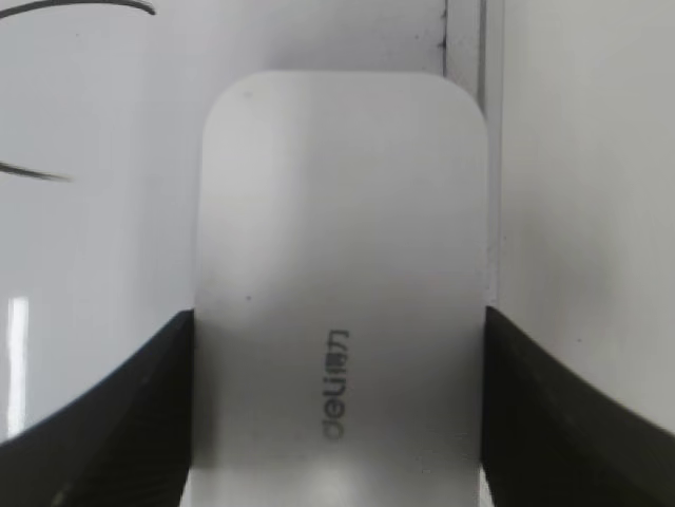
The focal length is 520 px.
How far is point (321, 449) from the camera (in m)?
0.10
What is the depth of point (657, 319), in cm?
16.6
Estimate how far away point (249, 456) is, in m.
0.10
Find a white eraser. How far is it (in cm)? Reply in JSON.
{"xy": [340, 297], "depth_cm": 10.4}
